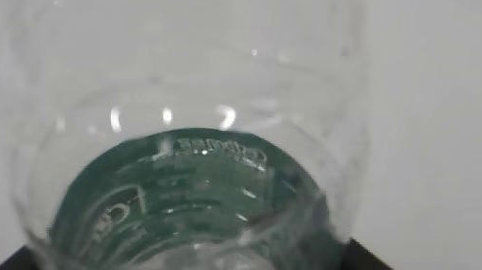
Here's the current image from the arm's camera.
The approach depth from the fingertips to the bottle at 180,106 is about 14.8cm.
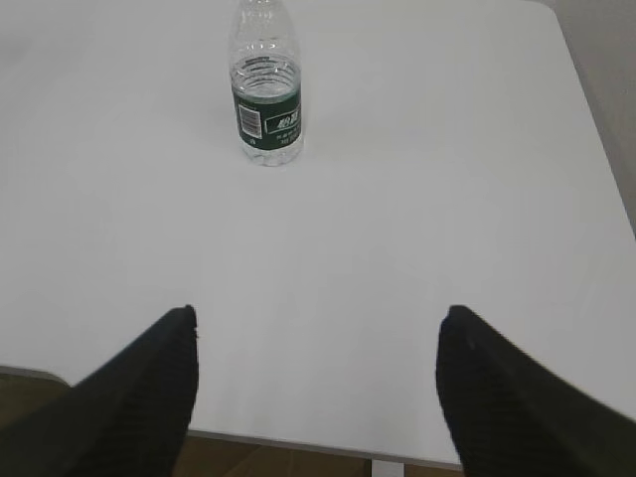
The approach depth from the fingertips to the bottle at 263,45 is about 29.1cm.
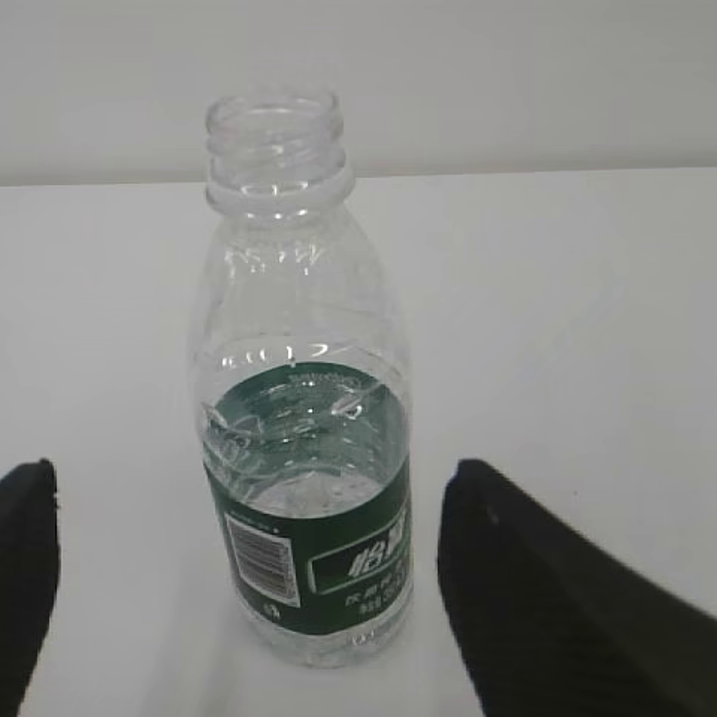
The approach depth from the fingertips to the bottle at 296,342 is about 5.8cm.
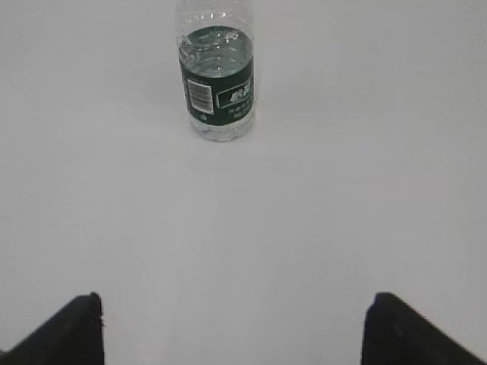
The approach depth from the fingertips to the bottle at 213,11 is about 28.4cm.
